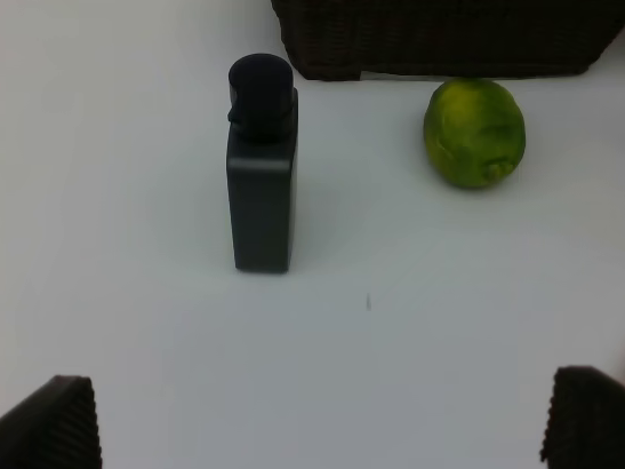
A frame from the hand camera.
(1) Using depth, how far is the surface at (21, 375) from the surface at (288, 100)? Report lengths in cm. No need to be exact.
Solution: 21 cm
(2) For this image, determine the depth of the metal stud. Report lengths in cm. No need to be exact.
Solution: not in this picture
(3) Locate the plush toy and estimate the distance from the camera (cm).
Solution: no plush toy visible
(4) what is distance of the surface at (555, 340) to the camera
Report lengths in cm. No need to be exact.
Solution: 42 cm
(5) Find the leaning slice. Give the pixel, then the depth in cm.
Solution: not in view
